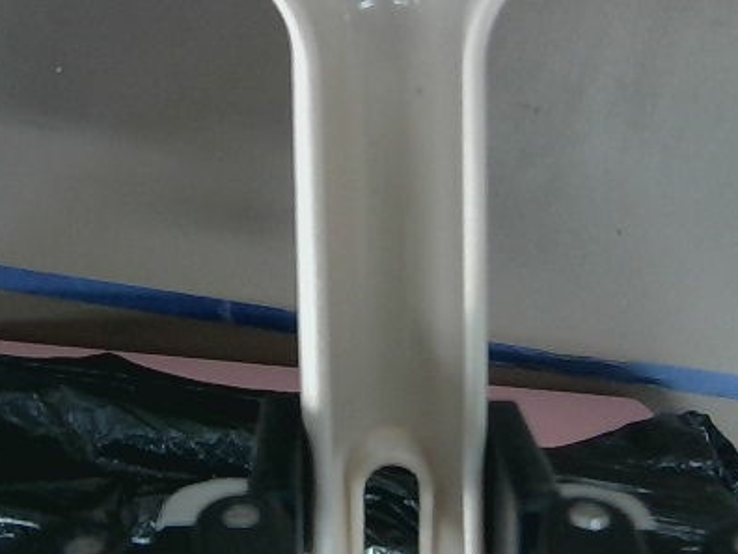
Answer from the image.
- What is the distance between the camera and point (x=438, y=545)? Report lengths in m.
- Approximately 0.147m.
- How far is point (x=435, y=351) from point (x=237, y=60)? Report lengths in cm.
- Approximately 17.5cm.
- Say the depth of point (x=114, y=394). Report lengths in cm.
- Point (x=114, y=394) sits about 27.0cm away.
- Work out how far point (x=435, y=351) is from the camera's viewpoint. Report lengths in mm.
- 145mm.
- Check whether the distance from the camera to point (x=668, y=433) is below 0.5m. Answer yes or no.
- yes
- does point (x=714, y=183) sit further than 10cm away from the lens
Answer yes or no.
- yes
